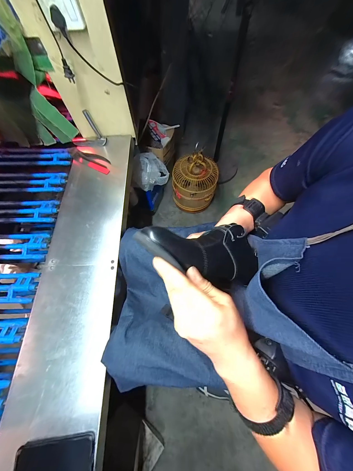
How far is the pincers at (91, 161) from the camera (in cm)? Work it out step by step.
Opposite edges: (68, 150), (109, 170)
Actual size ≈ 18.8 cm
Size in the image = √((109 - 68)² + (170 - 150)²) = 46 px
Focal length ≈ 170 px
Distance = focal length · actual size / size in the image = 170 · 18.8 / 46 = 69.5 cm
